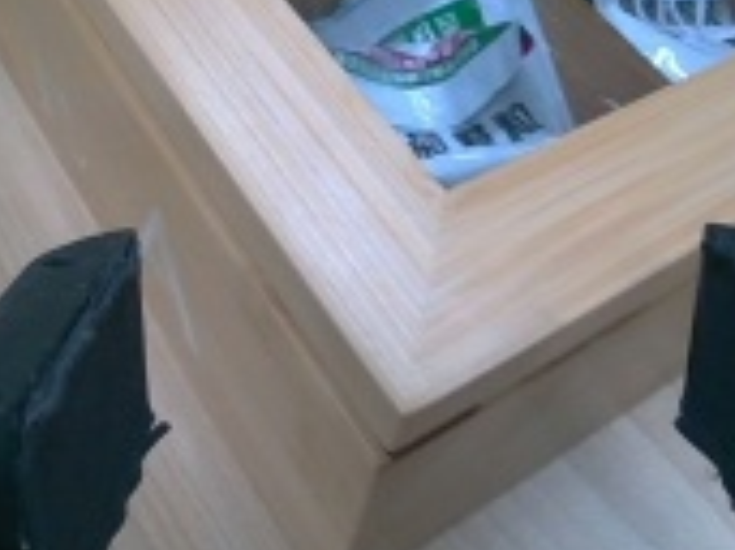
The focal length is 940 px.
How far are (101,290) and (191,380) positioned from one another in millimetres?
116

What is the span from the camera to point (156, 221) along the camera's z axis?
0.17 metres

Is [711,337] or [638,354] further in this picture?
[638,354]

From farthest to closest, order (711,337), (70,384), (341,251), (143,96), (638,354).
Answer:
(638,354), (143,96), (341,251), (711,337), (70,384)

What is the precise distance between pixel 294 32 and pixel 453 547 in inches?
4.29

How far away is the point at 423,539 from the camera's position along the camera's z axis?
0.601ft

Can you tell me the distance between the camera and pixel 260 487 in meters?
0.19

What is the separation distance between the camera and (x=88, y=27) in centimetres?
15.2

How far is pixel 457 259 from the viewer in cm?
11.9

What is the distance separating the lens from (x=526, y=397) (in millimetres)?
139

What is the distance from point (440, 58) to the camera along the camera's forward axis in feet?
0.56

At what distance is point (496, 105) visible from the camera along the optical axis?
16.4cm

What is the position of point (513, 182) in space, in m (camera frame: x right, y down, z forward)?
(0.020, -0.013, 0.127)

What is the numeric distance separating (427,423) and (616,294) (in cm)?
3.0

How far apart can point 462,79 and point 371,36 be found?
1.8 cm

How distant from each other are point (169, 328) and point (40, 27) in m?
0.07

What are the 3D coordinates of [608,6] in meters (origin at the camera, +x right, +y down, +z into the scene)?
(0.047, -0.052, 0.180)

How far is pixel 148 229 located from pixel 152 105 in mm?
40

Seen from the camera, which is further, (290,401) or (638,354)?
(638,354)

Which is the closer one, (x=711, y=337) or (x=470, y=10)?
(x=711, y=337)

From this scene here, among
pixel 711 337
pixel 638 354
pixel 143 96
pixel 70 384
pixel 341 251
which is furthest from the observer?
pixel 638 354

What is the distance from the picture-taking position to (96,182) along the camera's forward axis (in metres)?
0.20

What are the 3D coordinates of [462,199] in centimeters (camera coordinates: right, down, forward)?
(1.2, -1.0, 12.5)
